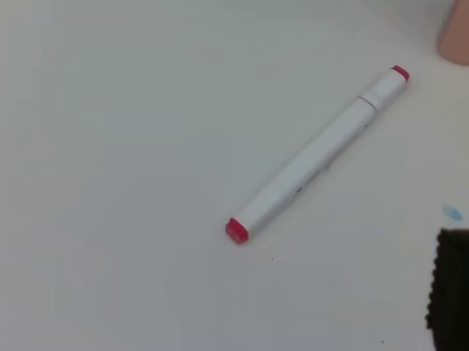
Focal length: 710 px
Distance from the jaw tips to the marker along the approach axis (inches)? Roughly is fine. 9
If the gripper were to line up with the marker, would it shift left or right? right
